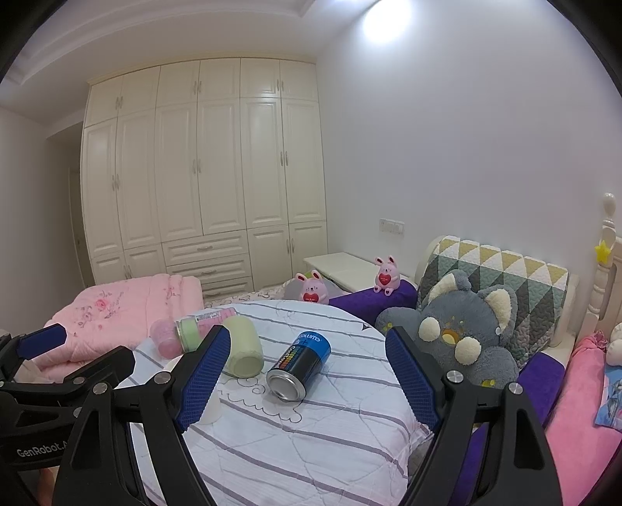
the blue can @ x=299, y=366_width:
6.0 centimetres
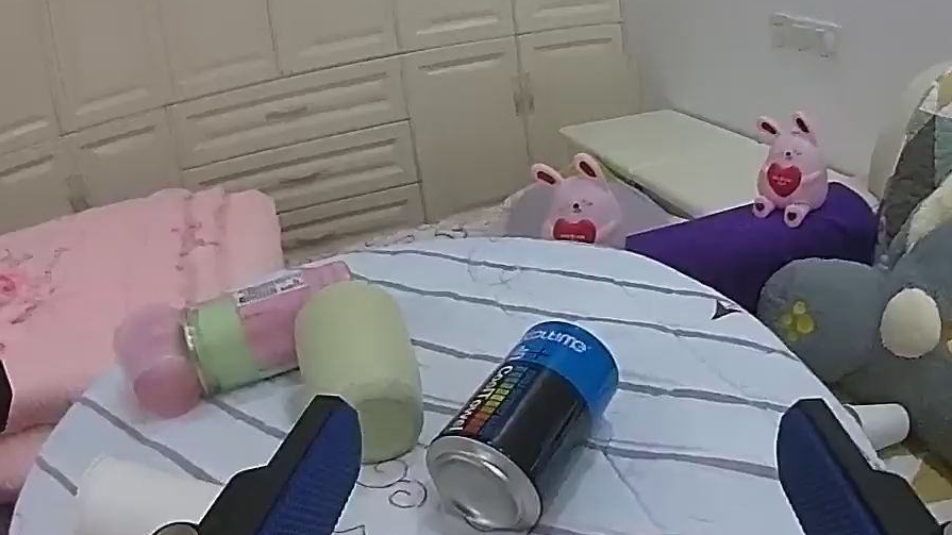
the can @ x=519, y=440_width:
5.7 centimetres
